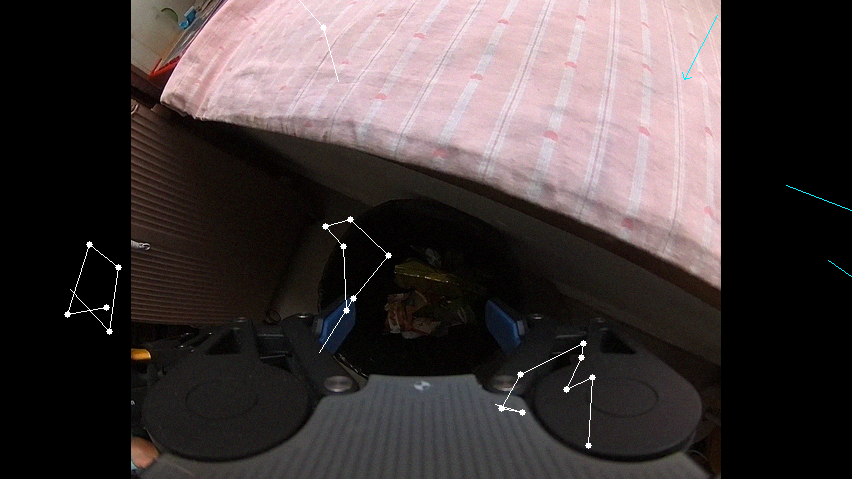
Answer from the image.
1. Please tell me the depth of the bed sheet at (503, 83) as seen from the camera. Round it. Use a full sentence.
Relative to the camera, the bed sheet at (503, 83) sits at a depth of 5 inches.
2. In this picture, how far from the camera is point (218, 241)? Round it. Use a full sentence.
Relative to the camera, point (218, 241) sits at a depth of 23 inches.
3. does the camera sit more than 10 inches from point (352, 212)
yes
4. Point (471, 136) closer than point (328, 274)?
yes
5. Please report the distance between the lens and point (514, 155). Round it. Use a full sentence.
The camera depth at point (514, 155) is 4 inches.
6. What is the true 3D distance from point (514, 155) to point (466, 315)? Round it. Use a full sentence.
The 3D distance between point (514, 155) and point (466, 315) comes to 15 inches.
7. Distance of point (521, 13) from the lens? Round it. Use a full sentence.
The camera is separated from point (521, 13) by 5 inches.
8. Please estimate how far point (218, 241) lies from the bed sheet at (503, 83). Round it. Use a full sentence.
The real-world distance between point (218, 241) and the bed sheet at (503, 83) is approximately 29 inches.
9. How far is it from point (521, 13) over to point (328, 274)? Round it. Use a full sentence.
A string stretched from point (521, 13) to point (328, 274) would measure 16 inches.
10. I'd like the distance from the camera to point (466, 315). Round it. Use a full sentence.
The estimated depth of point (466, 315) from the camera is 18 inches.
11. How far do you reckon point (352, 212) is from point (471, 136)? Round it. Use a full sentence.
Point (352, 212) and point (471, 136) are 31 inches apart.
